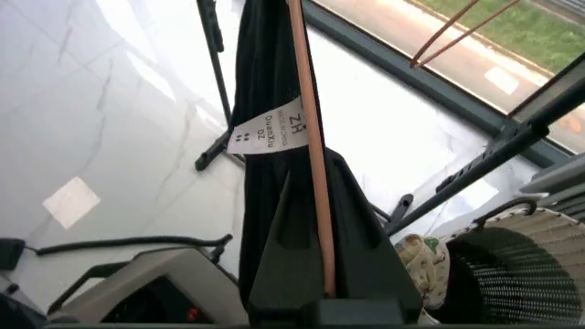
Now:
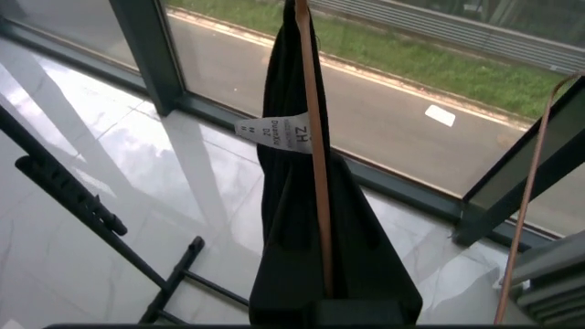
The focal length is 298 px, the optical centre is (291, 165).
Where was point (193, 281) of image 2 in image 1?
[226, 160]
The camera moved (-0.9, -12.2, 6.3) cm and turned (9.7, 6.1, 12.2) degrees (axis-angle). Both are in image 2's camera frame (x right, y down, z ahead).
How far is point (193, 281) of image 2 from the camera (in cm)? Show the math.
In image 1: (226, 160)
Lens distortion: small
Corrected for the turn = (226, 160) rotated by (-9.7, -6.1, -12.2) degrees = (197, 229)
Disparity in y = 229 - 281 = -52 px
Pixels from centre = 229 - 165 = 64 px
Depth = (focal length * move down - pixels from centre * move ahead) / disparity = (298 * (-12.2) - 64 * 6.3) / (-52) = (-3635.6 - 403.2) / (-52) = -4038.8 / (-52) = 77.7 cm
